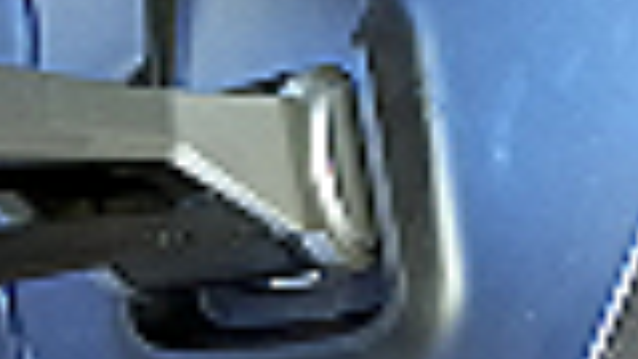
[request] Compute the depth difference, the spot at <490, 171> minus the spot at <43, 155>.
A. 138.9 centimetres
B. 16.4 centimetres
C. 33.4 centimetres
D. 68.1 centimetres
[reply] B
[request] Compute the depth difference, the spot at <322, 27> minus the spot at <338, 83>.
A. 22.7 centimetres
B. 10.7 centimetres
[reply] B
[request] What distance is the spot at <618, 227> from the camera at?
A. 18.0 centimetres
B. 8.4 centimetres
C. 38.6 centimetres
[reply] C
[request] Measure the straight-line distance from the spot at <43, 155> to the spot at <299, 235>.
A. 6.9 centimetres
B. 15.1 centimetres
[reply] B
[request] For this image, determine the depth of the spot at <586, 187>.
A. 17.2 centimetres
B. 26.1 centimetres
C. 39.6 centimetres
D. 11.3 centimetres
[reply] C
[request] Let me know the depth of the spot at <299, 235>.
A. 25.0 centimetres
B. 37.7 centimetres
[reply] B
